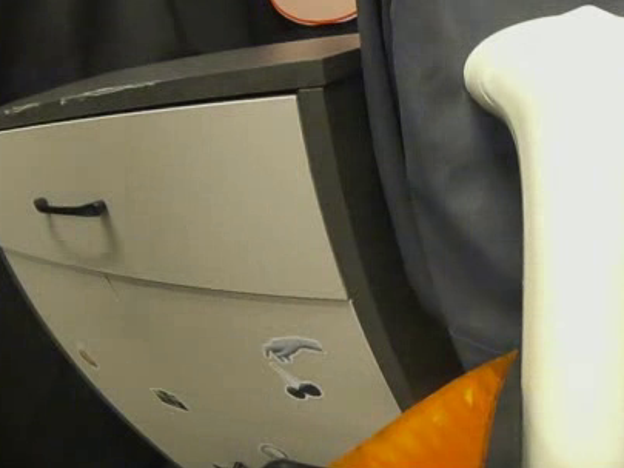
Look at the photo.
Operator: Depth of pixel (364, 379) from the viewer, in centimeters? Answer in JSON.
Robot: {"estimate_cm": 38}
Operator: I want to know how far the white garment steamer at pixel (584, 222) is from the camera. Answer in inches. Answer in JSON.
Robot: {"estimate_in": 5}
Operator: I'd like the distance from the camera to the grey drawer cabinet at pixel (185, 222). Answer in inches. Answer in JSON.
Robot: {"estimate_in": 14}
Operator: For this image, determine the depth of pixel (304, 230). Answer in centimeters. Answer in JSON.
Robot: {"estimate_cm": 31}
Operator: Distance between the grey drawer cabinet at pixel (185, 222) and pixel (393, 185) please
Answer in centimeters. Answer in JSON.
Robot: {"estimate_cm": 16}
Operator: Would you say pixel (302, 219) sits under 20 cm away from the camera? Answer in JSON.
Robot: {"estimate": false}
